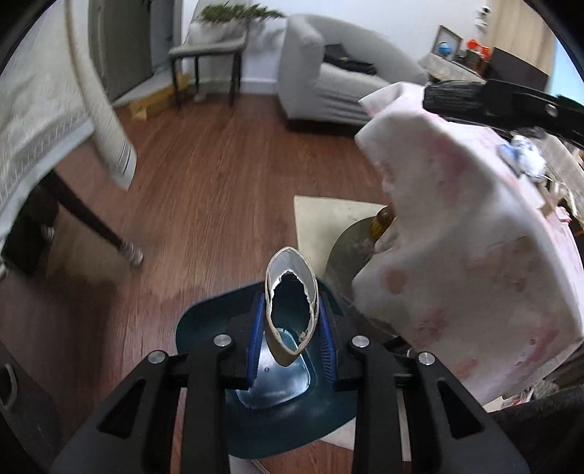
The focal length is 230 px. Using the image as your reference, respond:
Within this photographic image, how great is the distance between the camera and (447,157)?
0.139 m

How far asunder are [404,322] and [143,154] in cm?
114.9

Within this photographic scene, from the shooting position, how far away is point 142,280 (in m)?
0.537

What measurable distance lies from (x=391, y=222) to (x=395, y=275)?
1.168ft

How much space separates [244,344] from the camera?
0.082m

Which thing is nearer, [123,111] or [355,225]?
[355,225]

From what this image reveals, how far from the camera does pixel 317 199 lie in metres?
0.800

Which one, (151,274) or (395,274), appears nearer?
(395,274)

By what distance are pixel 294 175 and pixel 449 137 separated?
2.485 ft

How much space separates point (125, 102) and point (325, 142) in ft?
5.632

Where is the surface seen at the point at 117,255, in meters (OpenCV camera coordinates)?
(-0.549, 0.046, 0.558)

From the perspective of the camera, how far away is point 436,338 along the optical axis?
0.191m

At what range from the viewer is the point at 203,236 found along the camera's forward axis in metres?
0.649

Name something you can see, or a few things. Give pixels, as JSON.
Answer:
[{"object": "open dark teal trash bin", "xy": [204, 328]}, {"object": "squashed cardboard tube", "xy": [290, 310]}]

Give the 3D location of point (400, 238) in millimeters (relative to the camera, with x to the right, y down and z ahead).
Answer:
(123, -3, 230)

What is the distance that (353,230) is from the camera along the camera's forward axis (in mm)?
568

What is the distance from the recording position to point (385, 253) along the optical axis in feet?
0.663

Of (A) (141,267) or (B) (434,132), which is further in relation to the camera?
(A) (141,267)
